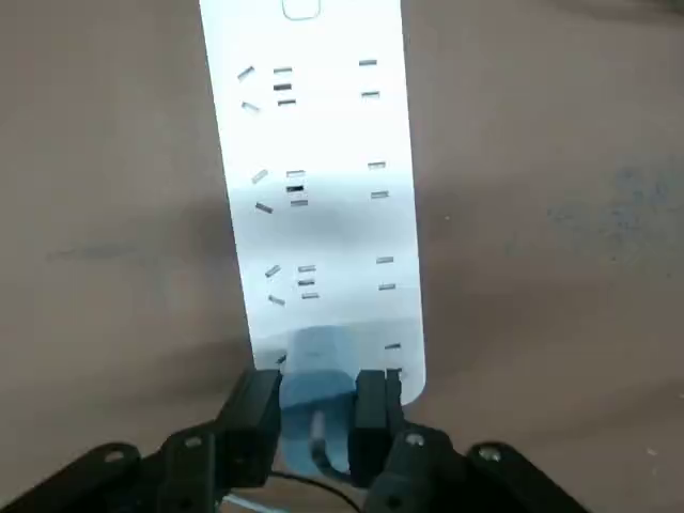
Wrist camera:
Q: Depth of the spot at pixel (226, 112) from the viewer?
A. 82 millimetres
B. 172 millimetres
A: B.
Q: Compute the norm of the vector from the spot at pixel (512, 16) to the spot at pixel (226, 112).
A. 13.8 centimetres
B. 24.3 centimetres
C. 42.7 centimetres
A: A.
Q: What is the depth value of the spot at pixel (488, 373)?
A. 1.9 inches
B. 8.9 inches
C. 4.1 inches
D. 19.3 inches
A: B.
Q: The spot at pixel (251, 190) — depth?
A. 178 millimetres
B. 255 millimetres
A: A.
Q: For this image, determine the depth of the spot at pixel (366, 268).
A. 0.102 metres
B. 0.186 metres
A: B.
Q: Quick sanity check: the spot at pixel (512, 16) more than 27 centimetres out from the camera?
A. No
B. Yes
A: A.
